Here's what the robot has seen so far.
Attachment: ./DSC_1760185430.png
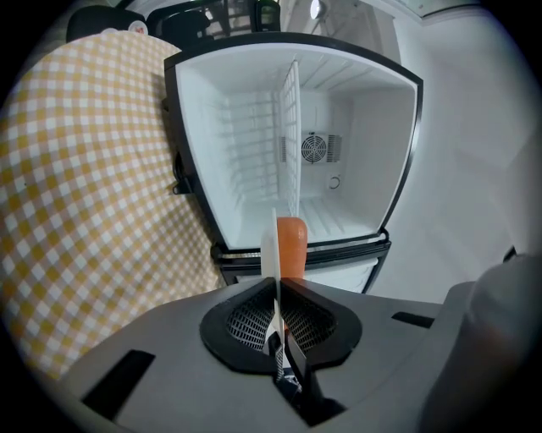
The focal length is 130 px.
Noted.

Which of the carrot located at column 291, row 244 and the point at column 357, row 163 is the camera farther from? point at column 357, row 163
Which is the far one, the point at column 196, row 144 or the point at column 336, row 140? point at column 336, row 140
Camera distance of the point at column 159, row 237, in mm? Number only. 153
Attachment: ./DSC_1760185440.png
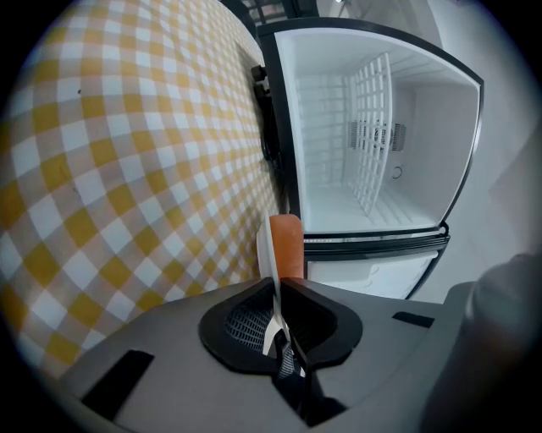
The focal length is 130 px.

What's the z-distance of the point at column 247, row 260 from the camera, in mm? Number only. 131
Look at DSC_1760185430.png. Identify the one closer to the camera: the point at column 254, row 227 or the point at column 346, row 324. point at column 346, row 324
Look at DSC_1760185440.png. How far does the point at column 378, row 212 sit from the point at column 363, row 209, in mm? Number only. 44
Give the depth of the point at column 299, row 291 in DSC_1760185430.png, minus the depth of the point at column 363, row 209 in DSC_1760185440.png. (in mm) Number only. -224
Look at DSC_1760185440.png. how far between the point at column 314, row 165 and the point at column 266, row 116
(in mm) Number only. 242
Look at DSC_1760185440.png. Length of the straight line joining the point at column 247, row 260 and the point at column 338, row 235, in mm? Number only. 236
